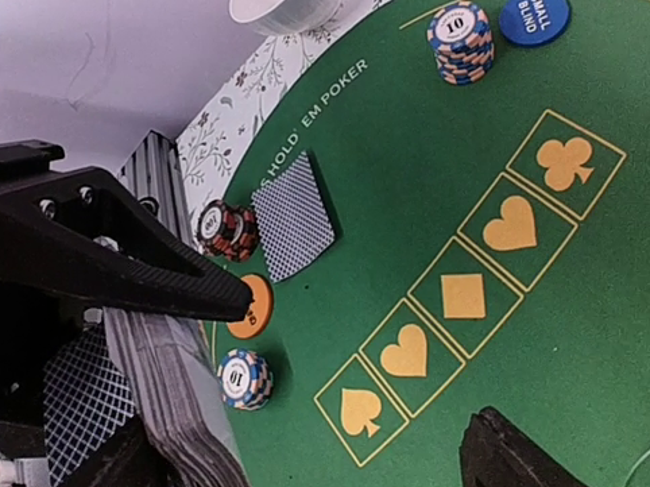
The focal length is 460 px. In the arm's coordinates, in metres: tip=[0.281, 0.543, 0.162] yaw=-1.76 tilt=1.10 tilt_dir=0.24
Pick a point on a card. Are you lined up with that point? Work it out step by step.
Card: pixel (416, 360)
Spot straight below the gripper: (314, 437)
Offset right in the image: about -0.049 m, after correcting for the viewing angle (in raw pixels, the point is right of the landing spot)
Offset up in the image: about 0.038 m
Image right, in the arm's axes = (cos(yaw), sin(yaw)) = (cos(-1.76), sin(-1.76)) = (-0.188, -0.982)
Image up, in the arm's axes = (-sin(yaw), cos(yaw)) = (0.982, -0.188)
Move = offset right * image right + offset up * image up = -0.049 * (-0.188, -0.982) + 0.038 * (0.982, -0.188) = (0.047, 0.041) m
Target = tip + move = (0.281, 0.543) + (0.047, 0.041) = (0.328, 0.584) m
Length of the move = sqrt(0.047^2 + 0.041^2) = 0.062 m
Lined up (within 0.02 m)? 0.062 >= 0.02, so no
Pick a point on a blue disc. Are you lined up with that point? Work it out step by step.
Blue disc: pixel (536, 16)
Spot straight below the gripper: (314, 437)
Offset right in the image: about 0.075 m
Offset up in the image: about 0.220 m
Image right, in the arm's axes = (cos(yaw), sin(yaw)) = (cos(-1.76), sin(-1.76)) = (-0.188, -0.982)
Image up, in the arm's axes = (-sin(yaw), cos(yaw)) = (0.982, -0.188)
Move = offset right * image right + offset up * image up = 0.075 * (-0.188, -0.982) + 0.220 * (0.982, -0.188) = (0.202, -0.115) m
Target = tip + move = (0.281, 0.543) + (0.202, -0.115) = (0.483, 0.428) m
Length of the move = sqrt(0.202^2 + (-0.115)^2) = 0.232 m
Lined up (within 0.02 m)? 0.232 >= 0.02, so no
